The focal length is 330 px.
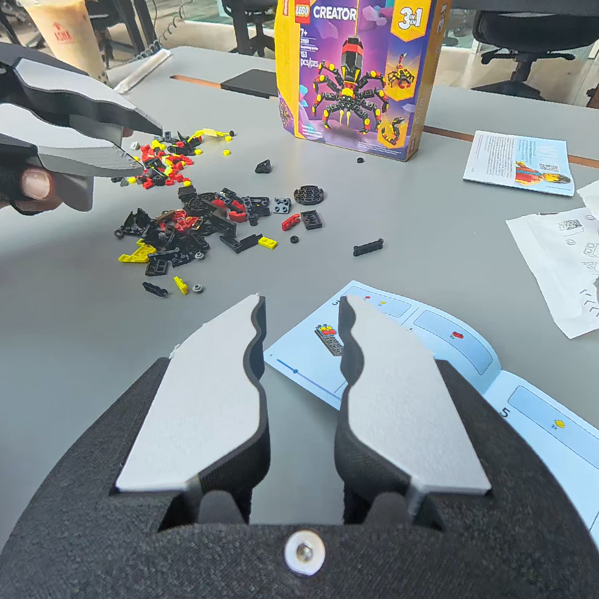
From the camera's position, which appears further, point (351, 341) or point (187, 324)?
point (187, 324)

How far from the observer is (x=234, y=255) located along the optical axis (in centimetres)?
30.5

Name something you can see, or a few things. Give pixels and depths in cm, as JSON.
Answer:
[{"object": "drink cup", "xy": [64, 29], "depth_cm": 54.4}, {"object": "leaflet", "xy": [519, 165], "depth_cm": 37.2}]

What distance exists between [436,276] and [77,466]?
0.268 metres

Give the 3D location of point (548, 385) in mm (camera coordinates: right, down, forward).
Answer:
(158, 55, 203)

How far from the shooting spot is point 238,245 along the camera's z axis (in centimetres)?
30.8

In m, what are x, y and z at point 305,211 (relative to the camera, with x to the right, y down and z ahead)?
(0.007, -0.086, 0.337)

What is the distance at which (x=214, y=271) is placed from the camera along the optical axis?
292mm

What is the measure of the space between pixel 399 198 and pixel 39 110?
0.309 metres

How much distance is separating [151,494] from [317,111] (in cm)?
45.3

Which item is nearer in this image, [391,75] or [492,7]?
[391,75]

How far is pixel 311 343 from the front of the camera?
227 millimetres

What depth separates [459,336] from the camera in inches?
8.13

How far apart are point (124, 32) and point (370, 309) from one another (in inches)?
200.16

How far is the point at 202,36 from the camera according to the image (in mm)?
4143

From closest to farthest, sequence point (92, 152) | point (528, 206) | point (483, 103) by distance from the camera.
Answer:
1. point (92, 152)
2. point (528, 206)
3. point (483, 103)

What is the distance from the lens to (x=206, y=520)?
5.4 centimetres

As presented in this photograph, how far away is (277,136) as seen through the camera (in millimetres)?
471
